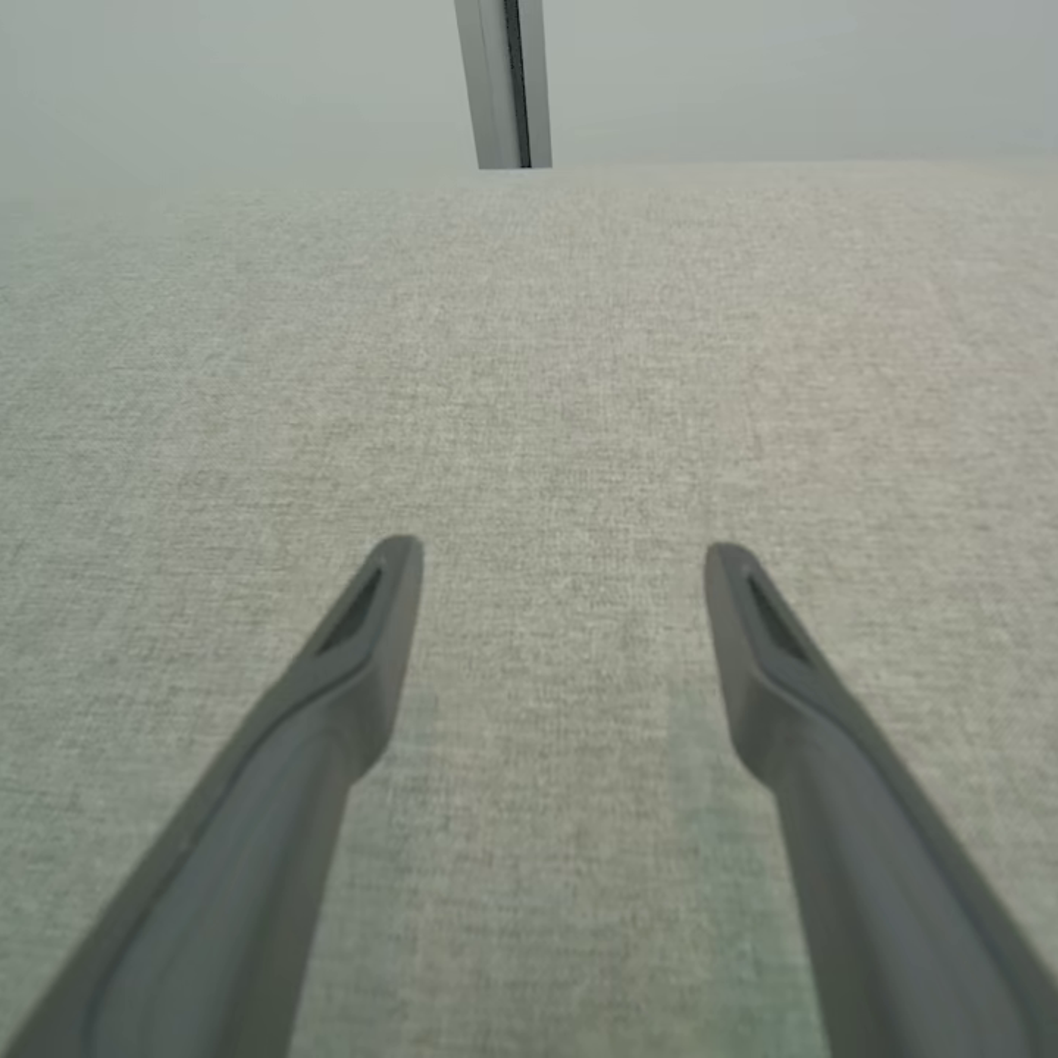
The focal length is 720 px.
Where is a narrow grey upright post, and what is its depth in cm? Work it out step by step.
Location: (504, 80)
Opposite edges: (467, 86), (546, 81)
Size in the image = √((546 − 467)² + (86 − 81)²) = 79 px
Actual size ≈ 6.3 cm
Distance = focal length × actual size / size in the image = 720 × 6.3 / 79 = 57.4 cm
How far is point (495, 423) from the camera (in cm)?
17.8
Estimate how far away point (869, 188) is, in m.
0.284
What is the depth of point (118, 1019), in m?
0.049
